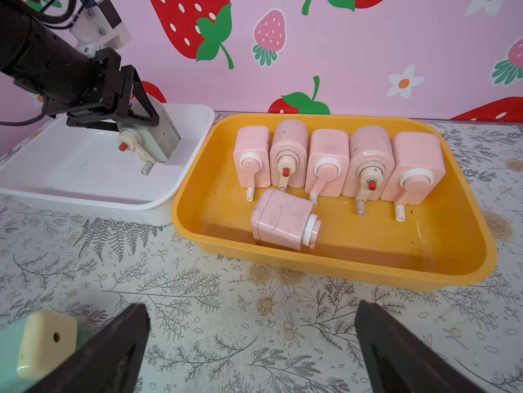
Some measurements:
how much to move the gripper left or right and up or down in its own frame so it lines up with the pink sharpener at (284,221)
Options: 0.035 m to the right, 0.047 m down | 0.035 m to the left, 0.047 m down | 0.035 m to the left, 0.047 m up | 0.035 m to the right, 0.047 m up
0.035 m to the right, 0.047 m down
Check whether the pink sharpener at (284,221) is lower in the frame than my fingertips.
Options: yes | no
no
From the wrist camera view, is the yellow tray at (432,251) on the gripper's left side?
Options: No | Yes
No
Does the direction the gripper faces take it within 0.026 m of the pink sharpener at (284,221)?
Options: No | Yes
No
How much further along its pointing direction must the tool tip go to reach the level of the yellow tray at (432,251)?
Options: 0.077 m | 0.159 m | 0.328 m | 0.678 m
0.159 m
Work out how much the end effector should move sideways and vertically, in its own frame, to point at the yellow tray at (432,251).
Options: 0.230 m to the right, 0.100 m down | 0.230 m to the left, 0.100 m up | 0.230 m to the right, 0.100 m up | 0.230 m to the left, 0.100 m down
0.230 m to the right, 0.100 m down
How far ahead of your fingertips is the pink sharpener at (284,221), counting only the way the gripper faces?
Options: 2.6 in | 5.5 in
5.5 in
